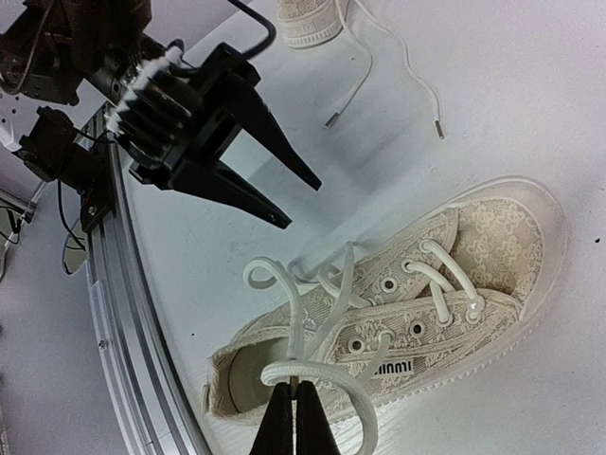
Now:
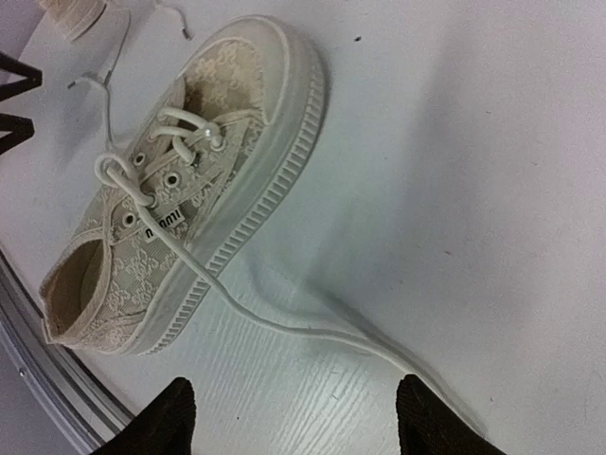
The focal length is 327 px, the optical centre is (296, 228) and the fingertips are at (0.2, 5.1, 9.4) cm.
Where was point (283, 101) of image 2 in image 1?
[540, 305]
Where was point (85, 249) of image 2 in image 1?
[278, 340]
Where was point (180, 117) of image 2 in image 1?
[446, 264]
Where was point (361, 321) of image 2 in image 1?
out of view
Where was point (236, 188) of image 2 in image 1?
[468, 365]
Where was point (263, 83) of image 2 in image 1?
[536, 279]
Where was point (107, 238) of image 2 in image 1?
[325, 353]
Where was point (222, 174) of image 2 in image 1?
[464, 348]
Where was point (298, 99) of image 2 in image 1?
[549, 303]
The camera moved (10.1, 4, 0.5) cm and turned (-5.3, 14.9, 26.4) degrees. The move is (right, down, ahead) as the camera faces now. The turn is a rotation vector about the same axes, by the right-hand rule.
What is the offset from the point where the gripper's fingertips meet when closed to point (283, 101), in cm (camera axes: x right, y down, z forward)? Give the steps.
Same point in image 1: (540, 305)
Lens distortion: too large to triangulate
Estimated depth ~ 16.4 cm
Right of the camera ~ -0.7 cm
Down from the camera ~ -6.7 cm
Offset = (right, down, depth) - fingertips = (-0.7, -6.7, 16.4) - (0.2, 5.1, 9.4) = (-0.9, -11.8, 7.0) cm
Would the fingertips close on that exact spot? no
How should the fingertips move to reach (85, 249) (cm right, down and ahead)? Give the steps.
Same point in image 1: (278, 340)
Lens distortion: too large to triangulate
Estimated depth ~ 16.8 cm
Right of the camera ~ -12.6 cm
Down from the camera ~ 1.3 cm
Offset = (right, down, depth) - fingertips = (-12.6, 1.3, 16.8) - (0.2, 5.1, 9.4) = (-12.8, -3.8, 7.4) cm
Would the fingertips close on that exact spot? no
